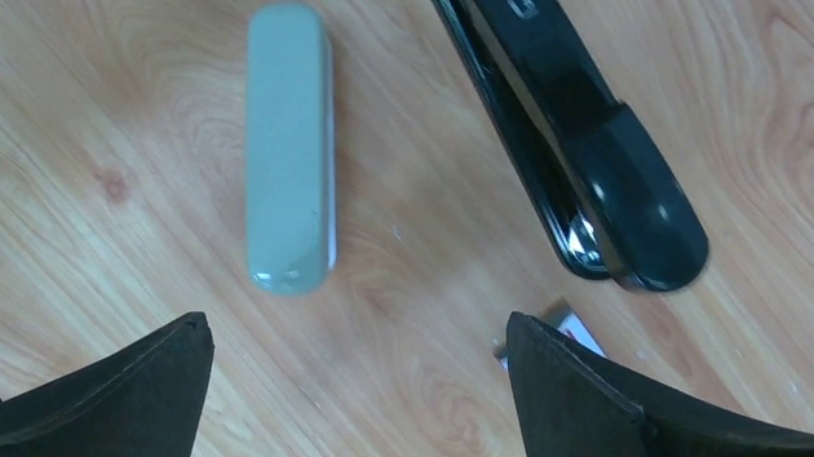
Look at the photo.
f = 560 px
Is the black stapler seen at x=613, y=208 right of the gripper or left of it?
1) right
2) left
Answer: 1) right
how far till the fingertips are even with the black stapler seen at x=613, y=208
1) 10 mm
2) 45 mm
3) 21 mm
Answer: 2) 45 mm
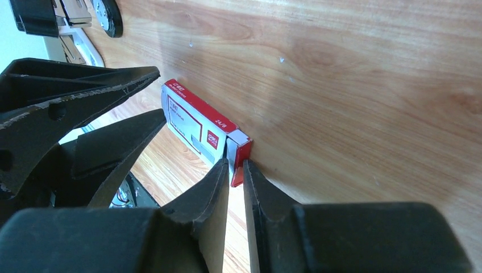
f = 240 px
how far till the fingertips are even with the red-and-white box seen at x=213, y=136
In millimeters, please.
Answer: 12 mm
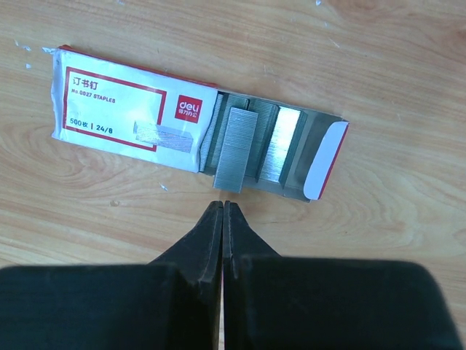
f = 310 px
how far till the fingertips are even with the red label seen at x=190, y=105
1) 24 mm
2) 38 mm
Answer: 1) 24 mm
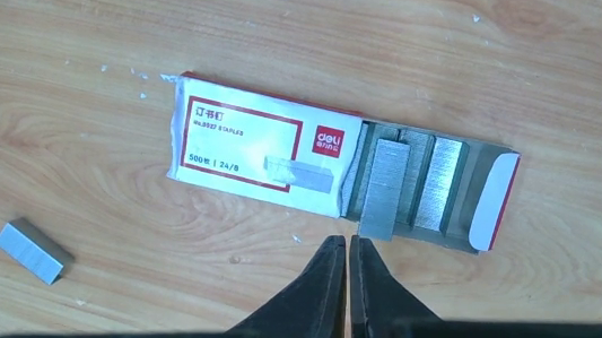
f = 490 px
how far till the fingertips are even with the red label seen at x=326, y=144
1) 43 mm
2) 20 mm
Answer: 1) 43 mm
